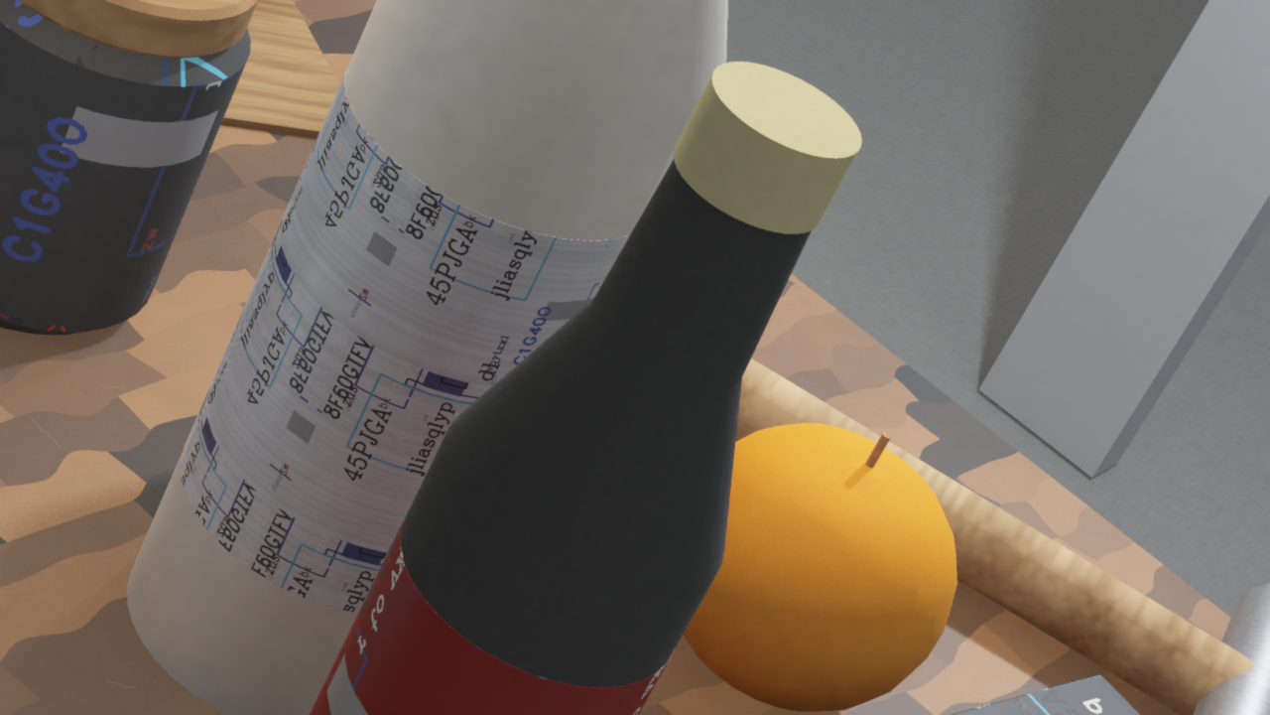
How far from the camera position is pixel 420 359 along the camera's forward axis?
2.154ft

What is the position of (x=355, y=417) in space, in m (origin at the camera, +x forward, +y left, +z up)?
(0.666, 0.062, -0.013)

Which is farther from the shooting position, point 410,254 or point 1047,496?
point 1047,496

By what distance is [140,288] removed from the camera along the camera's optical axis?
2.655 feet

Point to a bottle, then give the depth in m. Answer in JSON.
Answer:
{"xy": [604, 444], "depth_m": 0.559}

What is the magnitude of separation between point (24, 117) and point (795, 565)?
22.6 cm

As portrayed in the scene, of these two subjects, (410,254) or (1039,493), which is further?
(1039,493)

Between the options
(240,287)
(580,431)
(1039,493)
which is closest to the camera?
(580,431)

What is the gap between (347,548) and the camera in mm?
683

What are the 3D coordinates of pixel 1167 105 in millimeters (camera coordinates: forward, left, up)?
(2221, -394, 186)

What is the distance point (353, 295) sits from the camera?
2.149ft

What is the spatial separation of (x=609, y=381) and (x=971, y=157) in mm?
2202

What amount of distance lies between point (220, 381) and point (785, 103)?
7.92 inches

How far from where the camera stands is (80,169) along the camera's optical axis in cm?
76.6

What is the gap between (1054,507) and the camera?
95.8cm

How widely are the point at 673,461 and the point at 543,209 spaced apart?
0.095 metres

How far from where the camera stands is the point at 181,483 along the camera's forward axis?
708 mm

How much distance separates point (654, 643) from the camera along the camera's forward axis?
0.581 m
